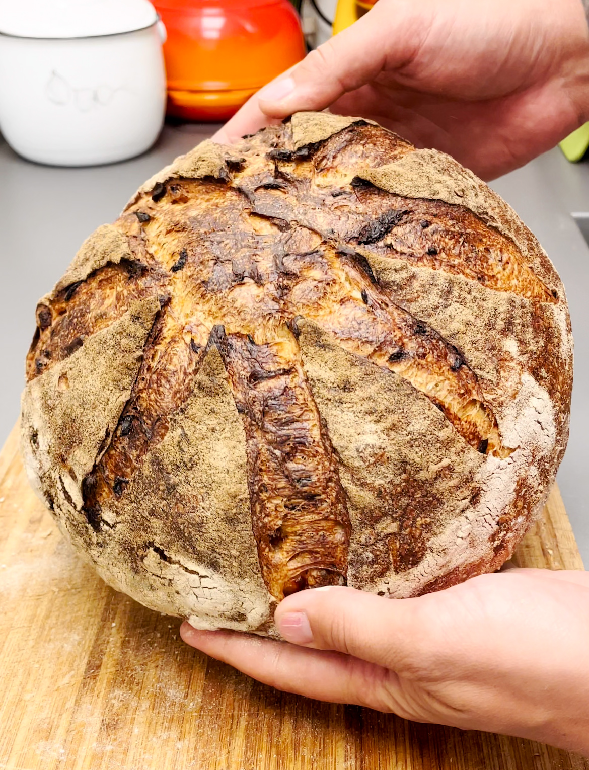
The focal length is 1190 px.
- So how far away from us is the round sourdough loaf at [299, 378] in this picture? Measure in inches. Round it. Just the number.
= 20
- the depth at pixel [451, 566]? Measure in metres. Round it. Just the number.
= 0.51
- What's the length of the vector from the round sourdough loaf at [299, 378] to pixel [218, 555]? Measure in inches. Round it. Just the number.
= 3
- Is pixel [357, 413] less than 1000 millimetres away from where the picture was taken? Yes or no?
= Yes
